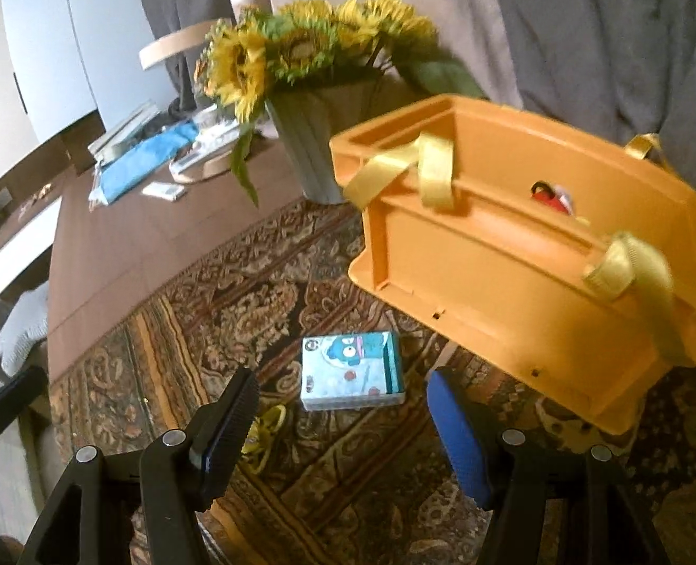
**Question:** Can you tell how far the spot at (385, 551) is from the camera, in mm? A rough figure will do.
**Answer:** 152 millimeters

**Question:** Can you tell how far the spot at (230, 368) is from the camera, in mm? A rough figure will do.
**Answer:** 261 millimeters

**Question:** Can you tell how far the spot at (213, 424) is from the camera, in mm? A rough figure will do.
**Answer:** 79 millimeters

**Question:** Can you tell how far the spot at (280, 474) is from the camera, in mm? A rough figure will do.
**Answer:** 195 millimeters

**Question:** Can you tell how far the spot at (356, 394) is from the camera, in mm? A rough figure will do.
**Answer:** 209 millimeters

**Question:** Can you tell how far the spot at (387, 288) is from the camera, in mm? A rough figure will do.
**Answer:** 286 millimeters

**Question:** If I drew a straight line from the spot at (247, 384) to the spot at (356, 394), how long would it be, in mm? A rough figure will do.
**Answer:** 121 millimeters

